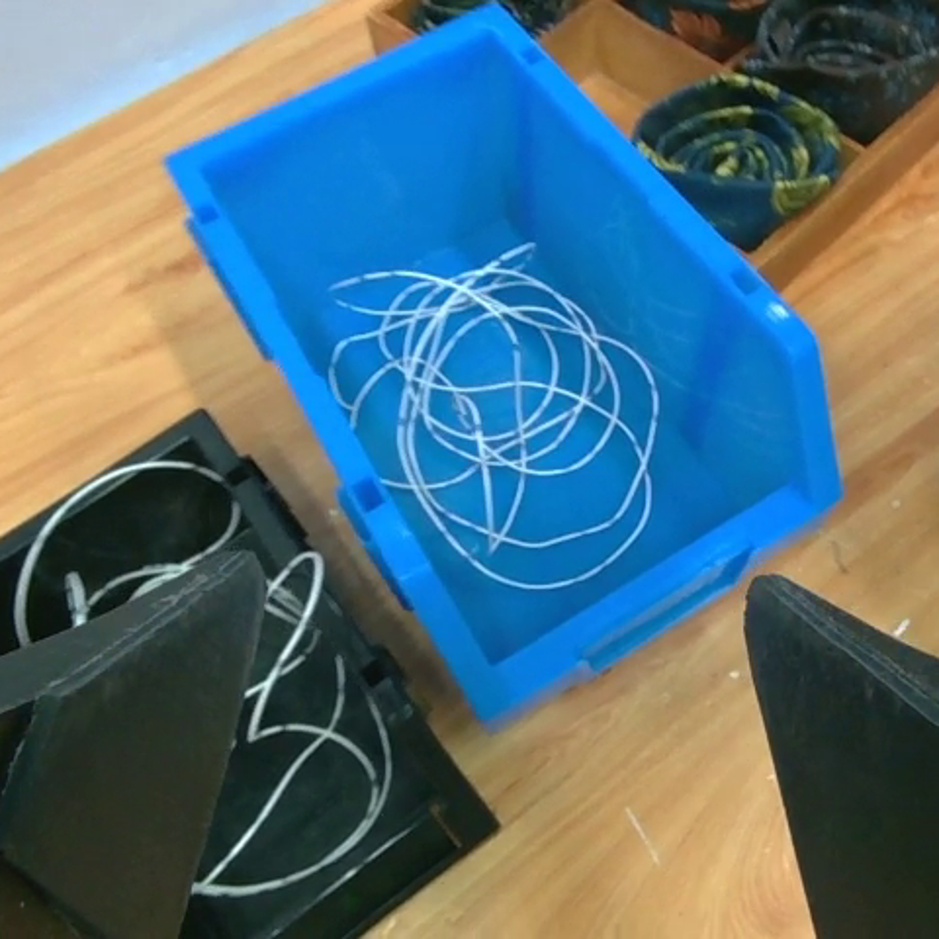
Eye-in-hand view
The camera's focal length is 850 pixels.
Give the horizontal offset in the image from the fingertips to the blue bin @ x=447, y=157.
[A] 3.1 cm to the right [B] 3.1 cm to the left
B
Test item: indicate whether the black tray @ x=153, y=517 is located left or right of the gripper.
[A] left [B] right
A
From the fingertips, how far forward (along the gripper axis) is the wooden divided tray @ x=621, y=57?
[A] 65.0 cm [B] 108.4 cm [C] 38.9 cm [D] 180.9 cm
C
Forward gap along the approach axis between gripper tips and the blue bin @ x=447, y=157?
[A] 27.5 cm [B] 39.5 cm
A
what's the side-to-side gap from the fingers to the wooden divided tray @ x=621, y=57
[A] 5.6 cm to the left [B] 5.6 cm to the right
B
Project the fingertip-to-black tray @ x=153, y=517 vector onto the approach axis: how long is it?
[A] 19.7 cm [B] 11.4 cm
B
